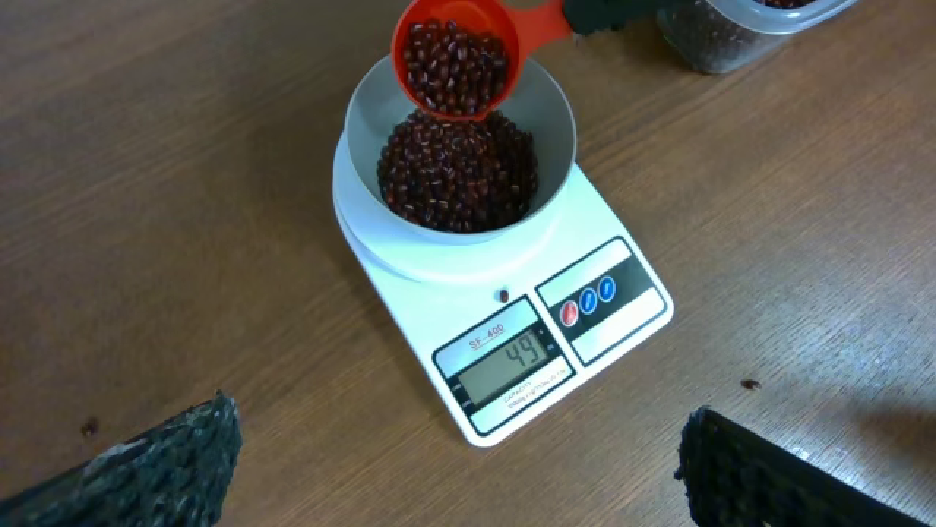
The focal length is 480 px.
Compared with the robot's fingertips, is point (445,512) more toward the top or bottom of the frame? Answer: Bottom
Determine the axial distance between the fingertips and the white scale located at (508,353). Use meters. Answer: 0.156
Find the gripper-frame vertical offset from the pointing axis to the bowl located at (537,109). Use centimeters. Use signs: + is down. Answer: -3.2
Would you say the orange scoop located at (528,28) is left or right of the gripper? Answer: right
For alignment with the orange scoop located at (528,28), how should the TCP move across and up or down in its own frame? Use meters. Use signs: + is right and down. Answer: (0.026, -0.074)
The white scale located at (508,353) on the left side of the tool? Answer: No
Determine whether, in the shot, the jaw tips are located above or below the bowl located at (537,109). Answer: Below
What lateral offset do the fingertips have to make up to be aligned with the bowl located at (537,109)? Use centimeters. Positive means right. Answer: 4.0
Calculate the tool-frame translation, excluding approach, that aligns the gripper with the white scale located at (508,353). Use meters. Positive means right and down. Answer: (0.024, 0.096)
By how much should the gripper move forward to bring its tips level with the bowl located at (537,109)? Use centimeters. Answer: 21.4
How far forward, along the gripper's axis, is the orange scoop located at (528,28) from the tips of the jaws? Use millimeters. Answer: 158
